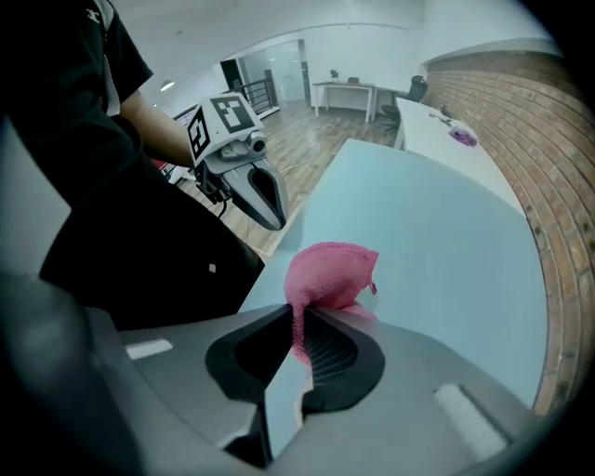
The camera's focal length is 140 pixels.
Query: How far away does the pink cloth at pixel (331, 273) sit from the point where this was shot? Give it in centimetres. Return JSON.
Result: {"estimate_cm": 11.2}
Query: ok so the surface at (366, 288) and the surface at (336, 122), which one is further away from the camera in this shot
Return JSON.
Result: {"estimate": "surface at (336, 122)"}
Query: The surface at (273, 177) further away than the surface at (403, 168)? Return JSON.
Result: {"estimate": false}
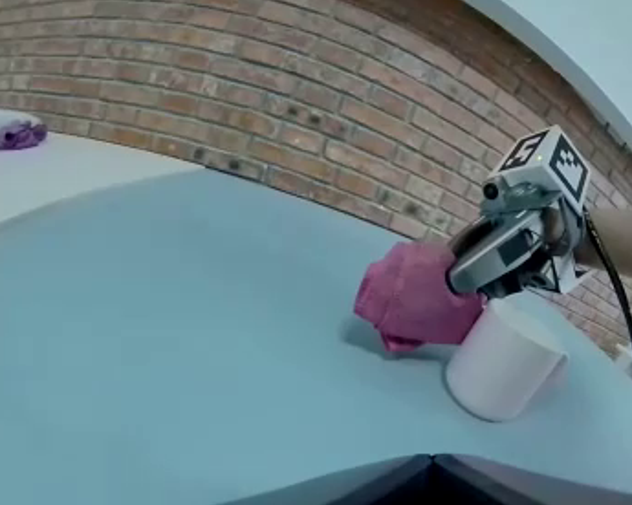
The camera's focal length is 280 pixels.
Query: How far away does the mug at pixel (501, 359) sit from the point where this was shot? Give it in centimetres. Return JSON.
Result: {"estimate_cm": 16.8}
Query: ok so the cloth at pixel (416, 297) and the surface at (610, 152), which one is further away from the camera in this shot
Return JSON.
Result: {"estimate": "surface at (610, 152)"}
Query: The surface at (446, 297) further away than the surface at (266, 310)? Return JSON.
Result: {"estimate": false}
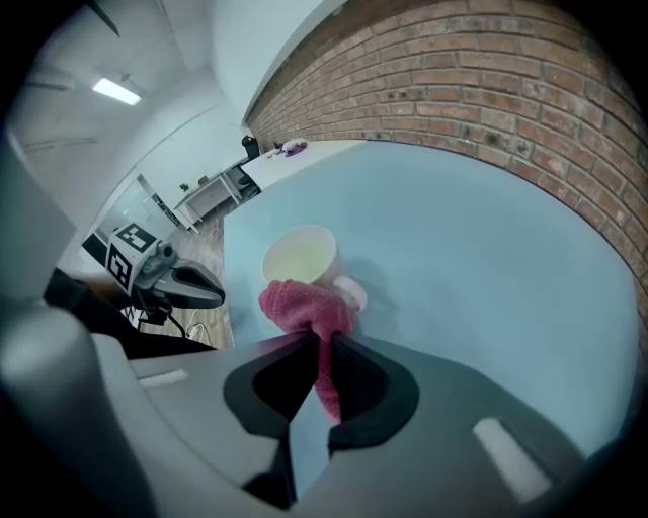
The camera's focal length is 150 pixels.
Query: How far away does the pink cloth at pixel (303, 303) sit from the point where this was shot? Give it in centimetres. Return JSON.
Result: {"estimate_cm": 10.9}
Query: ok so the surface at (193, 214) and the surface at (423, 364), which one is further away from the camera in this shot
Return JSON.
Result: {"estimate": "surface at (193, 214)"}
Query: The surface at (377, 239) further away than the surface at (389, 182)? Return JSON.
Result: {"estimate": false}
